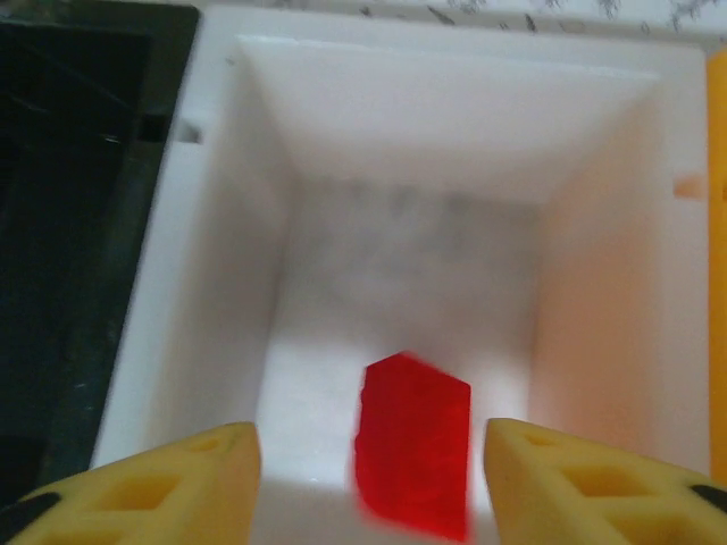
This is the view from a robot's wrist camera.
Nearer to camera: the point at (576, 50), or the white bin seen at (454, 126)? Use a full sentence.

Between the point at (576, 50) and the white bin seen at (454, 126), the one closer to the camera is the point at (576, 50).

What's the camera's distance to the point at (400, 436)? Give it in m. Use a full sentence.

The point at (400, 436) sits 0.124 metres from the camera.

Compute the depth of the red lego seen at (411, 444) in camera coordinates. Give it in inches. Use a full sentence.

The distance from the camera to the red lego seen at (411, 444) is 4.9 inches.

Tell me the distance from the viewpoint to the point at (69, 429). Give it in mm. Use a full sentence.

In this image, the depth of the point at (69, 429) is roughly 90 millimetres.

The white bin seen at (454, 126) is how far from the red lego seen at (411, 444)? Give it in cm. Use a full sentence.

The straight-line distance between the red lego seen at (411, 444) and the white bin seen at (454, 126) is 9.1 centimetres.

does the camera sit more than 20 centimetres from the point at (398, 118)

nope

